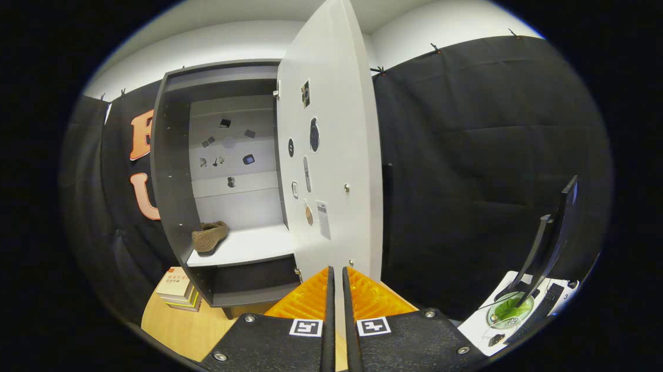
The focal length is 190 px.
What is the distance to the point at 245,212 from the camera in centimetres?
69.3

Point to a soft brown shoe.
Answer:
(209, 235)

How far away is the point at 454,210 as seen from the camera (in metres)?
0.84

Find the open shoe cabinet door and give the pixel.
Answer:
[329, 147]

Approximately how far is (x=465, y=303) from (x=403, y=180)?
1010 millimetres

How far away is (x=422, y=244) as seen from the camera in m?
1.03

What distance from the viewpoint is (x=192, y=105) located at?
1.769ft

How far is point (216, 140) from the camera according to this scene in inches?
24.32

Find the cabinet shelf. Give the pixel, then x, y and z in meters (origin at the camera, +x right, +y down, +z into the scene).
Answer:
[247,246], at (-0.252, 0.206, 0.507)

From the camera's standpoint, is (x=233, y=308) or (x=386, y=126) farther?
(x=386, y=126)

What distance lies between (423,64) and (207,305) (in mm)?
1725

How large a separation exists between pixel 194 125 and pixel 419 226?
1280mm

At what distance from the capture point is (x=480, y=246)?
706 mm

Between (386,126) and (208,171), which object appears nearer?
(208,171)

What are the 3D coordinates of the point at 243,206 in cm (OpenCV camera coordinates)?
(-34.5, 9.1, 68.9)

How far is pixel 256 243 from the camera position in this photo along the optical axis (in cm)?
53.3

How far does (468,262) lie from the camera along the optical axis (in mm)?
761

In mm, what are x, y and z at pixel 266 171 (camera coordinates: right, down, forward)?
(-256, -65, 718)

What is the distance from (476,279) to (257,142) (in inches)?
52.71

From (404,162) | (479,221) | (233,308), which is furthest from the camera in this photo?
(404,162)
